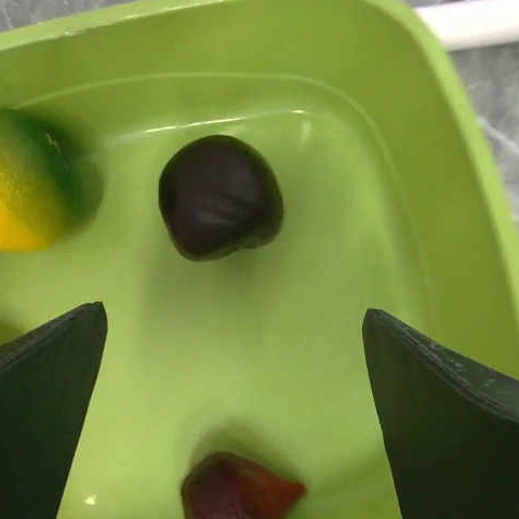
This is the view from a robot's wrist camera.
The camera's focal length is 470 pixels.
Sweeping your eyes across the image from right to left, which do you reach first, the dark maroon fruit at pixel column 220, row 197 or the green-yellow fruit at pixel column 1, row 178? The dark maroon fruit
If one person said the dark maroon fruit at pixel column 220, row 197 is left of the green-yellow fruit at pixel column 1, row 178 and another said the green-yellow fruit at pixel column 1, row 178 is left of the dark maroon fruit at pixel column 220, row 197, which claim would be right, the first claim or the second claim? The second claim
